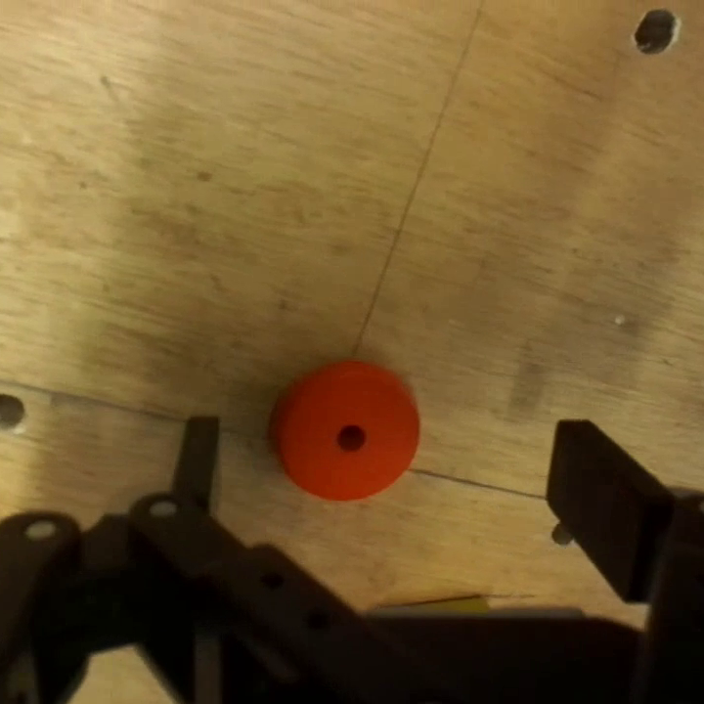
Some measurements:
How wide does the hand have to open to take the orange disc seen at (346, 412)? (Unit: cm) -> approx. 3.2 centimetres
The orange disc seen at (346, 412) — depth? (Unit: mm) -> approx. 155 millimetres
